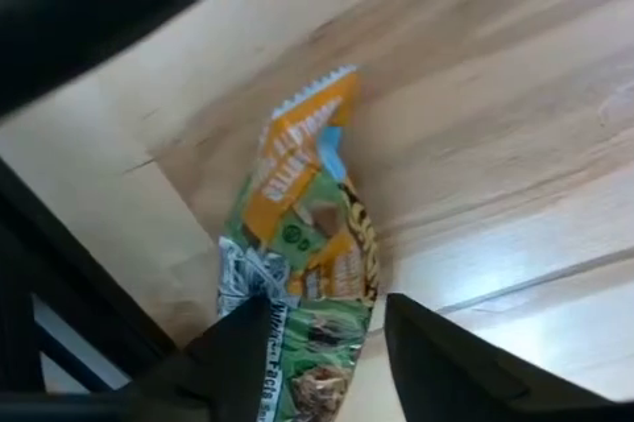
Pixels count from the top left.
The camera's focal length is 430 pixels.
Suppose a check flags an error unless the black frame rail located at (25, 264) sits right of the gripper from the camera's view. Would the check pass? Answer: no
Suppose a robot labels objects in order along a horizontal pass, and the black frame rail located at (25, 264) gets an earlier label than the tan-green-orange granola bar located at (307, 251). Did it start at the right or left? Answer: left
